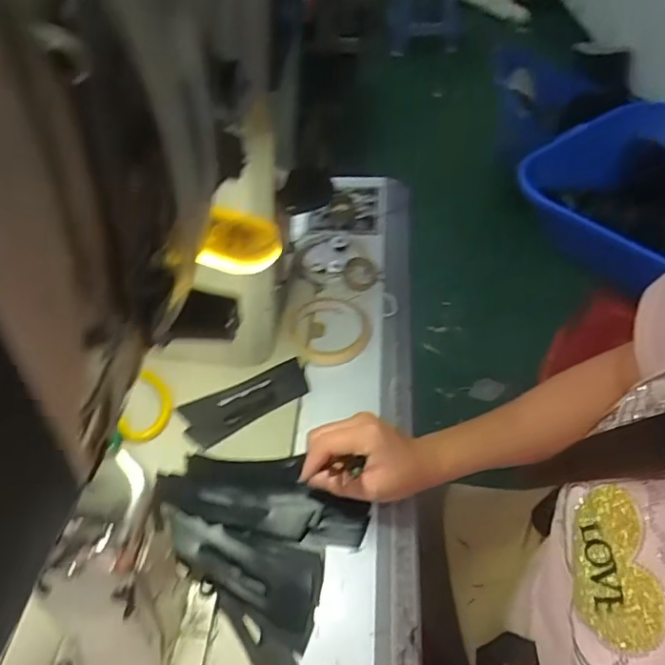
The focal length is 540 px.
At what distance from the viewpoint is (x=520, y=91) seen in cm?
185.7

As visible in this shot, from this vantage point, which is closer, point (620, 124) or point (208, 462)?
point (208, 462)

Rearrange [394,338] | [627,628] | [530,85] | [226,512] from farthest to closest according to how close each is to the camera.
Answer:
1. [530,85]
2. [394,338]
3. [226,512]
4. [627,628]

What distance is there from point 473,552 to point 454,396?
3.040ft

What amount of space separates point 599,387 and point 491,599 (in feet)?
0.771

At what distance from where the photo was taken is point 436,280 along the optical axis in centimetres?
167.9

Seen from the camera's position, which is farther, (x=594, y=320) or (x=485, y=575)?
(x=594, y=320)

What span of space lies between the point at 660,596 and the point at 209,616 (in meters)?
0.298

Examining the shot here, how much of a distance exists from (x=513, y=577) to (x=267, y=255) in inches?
16.99

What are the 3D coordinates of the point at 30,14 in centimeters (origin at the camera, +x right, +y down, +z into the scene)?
(-5.9, -6.2, 10.6)

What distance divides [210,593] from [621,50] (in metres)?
2.370

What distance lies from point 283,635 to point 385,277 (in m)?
0.415

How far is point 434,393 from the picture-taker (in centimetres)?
150.4

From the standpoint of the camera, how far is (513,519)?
56.8 cm

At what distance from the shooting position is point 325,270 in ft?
2.232

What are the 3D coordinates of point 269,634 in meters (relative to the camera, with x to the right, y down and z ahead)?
(-0.047, 0.224, 0.403)

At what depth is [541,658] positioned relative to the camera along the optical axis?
406mm

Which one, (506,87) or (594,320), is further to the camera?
(506,87)

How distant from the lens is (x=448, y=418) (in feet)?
4.743

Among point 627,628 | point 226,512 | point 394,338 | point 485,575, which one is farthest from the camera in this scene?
point 394,338

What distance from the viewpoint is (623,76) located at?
201.3cm

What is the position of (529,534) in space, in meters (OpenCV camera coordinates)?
(0.199, 0.205, 0.552)

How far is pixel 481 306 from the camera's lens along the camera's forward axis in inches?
63.27
